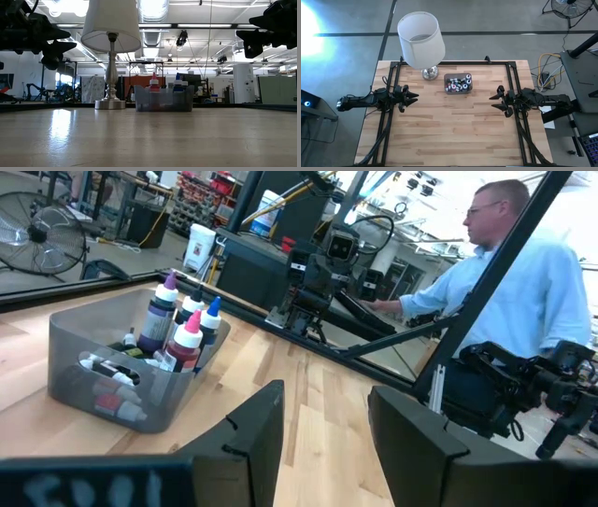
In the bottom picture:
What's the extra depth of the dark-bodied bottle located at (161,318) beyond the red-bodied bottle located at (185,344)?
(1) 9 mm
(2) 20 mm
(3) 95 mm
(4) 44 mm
4
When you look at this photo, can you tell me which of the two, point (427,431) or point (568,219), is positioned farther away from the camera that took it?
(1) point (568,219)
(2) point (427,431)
1
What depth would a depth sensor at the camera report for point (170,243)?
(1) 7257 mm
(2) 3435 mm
2
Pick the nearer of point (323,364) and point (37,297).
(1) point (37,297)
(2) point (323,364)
1
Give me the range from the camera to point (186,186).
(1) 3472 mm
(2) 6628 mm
1
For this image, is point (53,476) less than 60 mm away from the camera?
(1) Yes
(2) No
1
